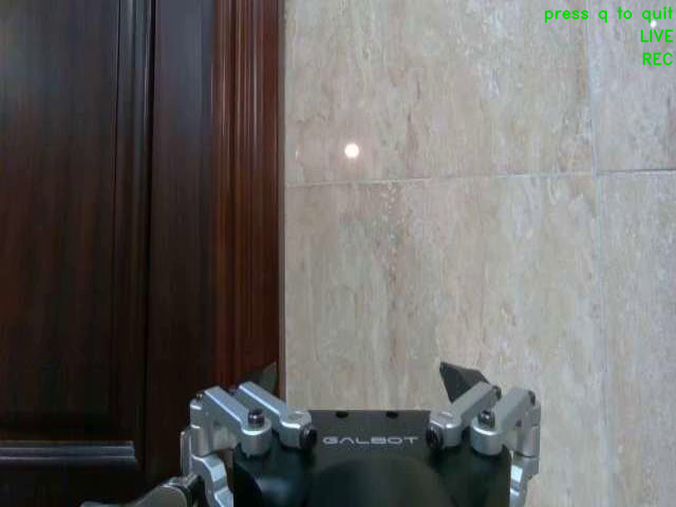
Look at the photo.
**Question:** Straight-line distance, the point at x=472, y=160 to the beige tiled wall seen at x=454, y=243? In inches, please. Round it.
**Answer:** about 2 in

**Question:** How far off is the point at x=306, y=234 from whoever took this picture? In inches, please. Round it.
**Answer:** about 11 in

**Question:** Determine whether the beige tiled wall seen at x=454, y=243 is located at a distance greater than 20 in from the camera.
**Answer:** no

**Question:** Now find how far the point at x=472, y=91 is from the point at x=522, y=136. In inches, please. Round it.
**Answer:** about 2 in

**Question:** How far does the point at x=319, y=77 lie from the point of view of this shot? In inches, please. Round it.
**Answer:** about 11 in

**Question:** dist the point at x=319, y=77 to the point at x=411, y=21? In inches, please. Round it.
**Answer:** about 3 in

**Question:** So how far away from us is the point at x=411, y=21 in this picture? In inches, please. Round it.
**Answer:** about 11 in

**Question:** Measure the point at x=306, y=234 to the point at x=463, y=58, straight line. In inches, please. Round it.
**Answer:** about 7 in

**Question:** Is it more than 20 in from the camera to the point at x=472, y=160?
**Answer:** no

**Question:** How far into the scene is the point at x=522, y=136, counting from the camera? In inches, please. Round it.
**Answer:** about 11 in

